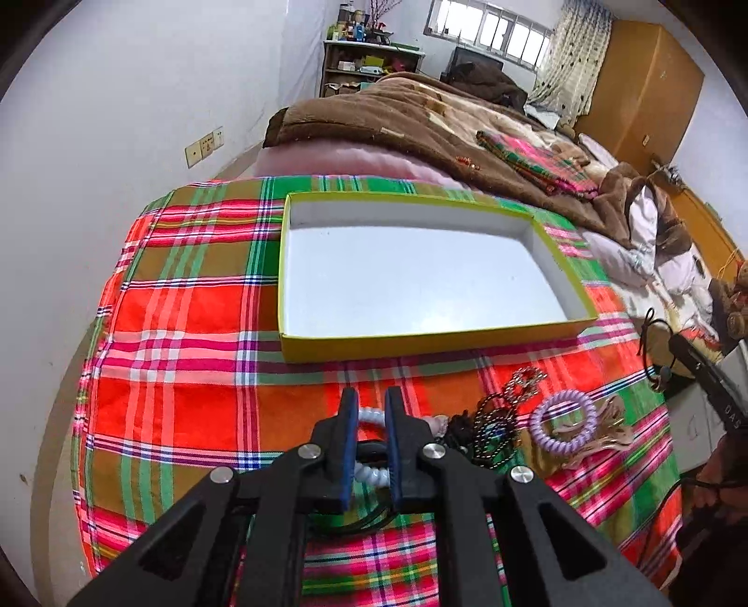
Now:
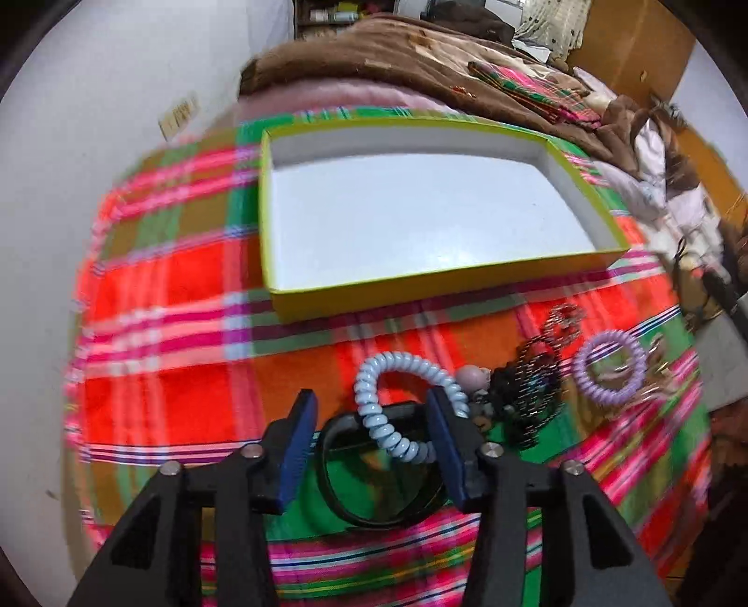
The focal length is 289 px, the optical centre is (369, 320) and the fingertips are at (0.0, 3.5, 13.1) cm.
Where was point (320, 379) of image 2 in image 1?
[310, 410]
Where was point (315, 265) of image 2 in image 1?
[318, 316]
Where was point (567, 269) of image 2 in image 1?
[536, 337]
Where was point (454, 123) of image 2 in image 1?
[452, 202]
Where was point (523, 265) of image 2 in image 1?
[493, 333]
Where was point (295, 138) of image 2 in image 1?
[313, 204]
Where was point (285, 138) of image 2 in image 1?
[304, 203]
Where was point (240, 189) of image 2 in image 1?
[259, 239]
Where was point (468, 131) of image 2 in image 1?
[464, 210]
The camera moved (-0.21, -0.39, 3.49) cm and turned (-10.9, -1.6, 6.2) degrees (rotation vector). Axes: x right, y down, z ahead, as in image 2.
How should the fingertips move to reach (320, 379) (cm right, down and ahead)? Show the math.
Same point in image 1: (310, 410)
Lens distortion: too large to triangulate
Depth by eye: about 13.8 cm
Right of the camera = (x - centre x) * depth / focal length = (320 - 369) * 13.8 / 289 = -2.3 cm
Down from the camera = (y - centre y) * depth / focal length = (379 - 320) * 13.8 / 289 = 2.8 cm
From the fingertips = (right, down, depth) - fingertips = (-2.3, 2.8, 13.8) - (0.0, 3.5, 13.1) = (-2.3, -0.7, 0.7) cm
Would the fingertips close on that exact spot? maybe
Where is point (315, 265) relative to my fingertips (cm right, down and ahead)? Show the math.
Same point in image 1: (318, 316)
Lens distortion: small
Corrected for the turn = (318, 316) rotated by (10.9, 1.6, -6.2) degrees = (322, 266)
Shift in x = 322 - 315 = 7 px, too small to triangulate
Depth by eye: about 16.3 cm
Right of the camera = (x - centre x) * depth / focal length = (315 - 369) * 16.3 / 289 = -3.0 cm
Down from the camera = (y - centre y) * depth / focal length = (265 - 320) * 16.3 / 289 = -3.1 cm
From the fingertips = (right, down, depth) - fingertips = (-3.0, -3.1, 16.3) - (0.0, 3.5, 13.1) = (-3.0, -6.6, 3.2) cm
Would the fingertips close on that exact spot? no
